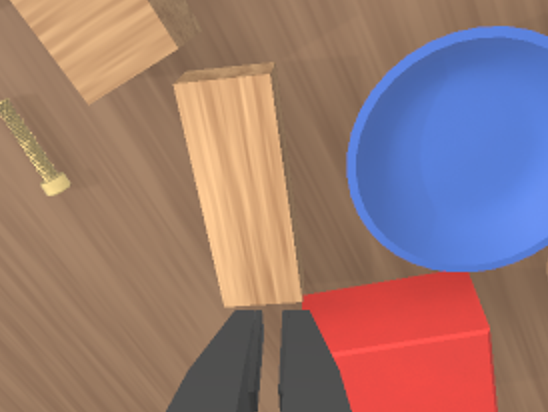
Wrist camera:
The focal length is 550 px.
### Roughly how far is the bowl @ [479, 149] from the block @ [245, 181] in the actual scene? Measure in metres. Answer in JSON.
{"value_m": 0.081}

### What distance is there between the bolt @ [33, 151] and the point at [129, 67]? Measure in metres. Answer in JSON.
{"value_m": 0.065}

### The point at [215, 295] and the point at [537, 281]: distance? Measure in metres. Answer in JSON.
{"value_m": 0.132}

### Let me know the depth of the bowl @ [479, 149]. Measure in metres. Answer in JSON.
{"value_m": 0.188}

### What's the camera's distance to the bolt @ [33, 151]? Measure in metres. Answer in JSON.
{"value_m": 0.202}

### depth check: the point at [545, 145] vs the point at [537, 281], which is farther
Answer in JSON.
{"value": "point at [537, 281]"}

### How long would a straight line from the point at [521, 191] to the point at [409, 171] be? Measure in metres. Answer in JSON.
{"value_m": 0.041}

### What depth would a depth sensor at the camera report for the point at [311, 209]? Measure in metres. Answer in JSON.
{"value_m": 0.209}

